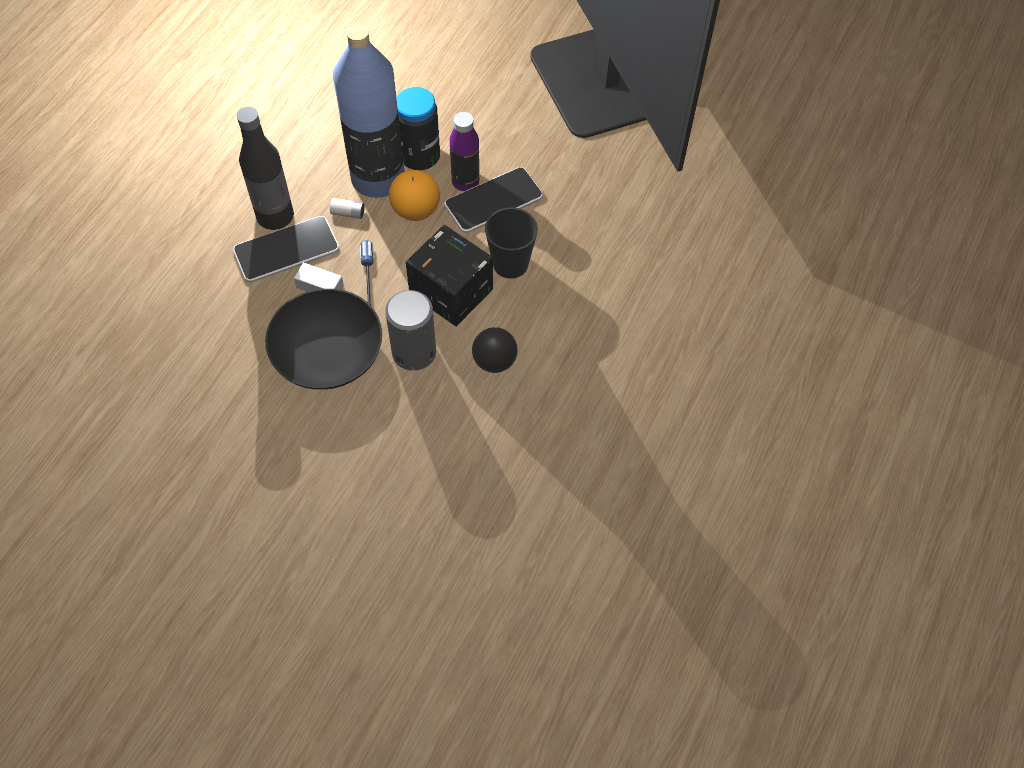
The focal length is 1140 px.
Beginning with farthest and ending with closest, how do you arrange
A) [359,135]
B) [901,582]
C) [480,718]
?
[359,135] > [901,582] > [480,718]

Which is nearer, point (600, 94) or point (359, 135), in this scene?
point (359, 135)

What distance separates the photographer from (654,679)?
146.0 cm

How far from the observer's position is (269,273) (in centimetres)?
174.7

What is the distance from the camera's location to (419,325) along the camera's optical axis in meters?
1.572

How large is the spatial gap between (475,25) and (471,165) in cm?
37.4

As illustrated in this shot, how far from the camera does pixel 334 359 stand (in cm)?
167.8

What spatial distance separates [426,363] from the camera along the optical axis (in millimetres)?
1665

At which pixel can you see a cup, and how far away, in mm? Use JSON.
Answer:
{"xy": [511, 235], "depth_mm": 1753}

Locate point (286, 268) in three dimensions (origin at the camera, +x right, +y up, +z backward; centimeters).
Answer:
(-34.8, 17.8, -175.3)

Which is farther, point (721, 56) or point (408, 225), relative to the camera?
point (721, 56)

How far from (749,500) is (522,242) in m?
0.524

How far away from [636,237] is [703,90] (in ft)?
1.110

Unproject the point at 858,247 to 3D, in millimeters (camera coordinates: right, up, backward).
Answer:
(547, 216, -1794)

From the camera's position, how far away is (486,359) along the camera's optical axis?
1.627 metres

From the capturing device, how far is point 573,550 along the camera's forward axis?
154.3 centimetres

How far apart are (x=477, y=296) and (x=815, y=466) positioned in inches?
21.73

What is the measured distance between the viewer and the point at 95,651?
1.468m

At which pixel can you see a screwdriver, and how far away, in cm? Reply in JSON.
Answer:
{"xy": [367, 261], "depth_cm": 174.8}
